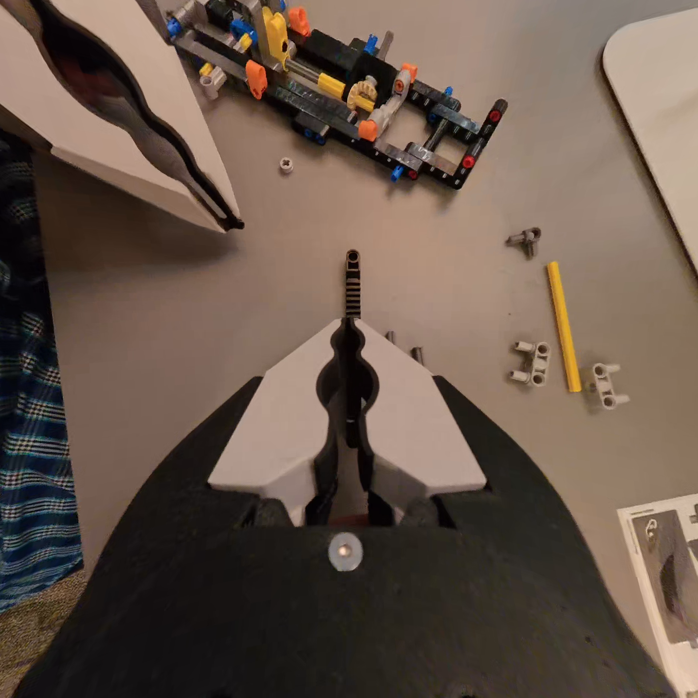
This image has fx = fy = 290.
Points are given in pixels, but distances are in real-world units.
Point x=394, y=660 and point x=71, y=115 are 17.8 cm apart.
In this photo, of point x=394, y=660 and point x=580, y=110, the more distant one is point x=580, y=110.
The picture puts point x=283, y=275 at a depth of 16.6 cm.
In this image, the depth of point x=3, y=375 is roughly 15.4 cm.
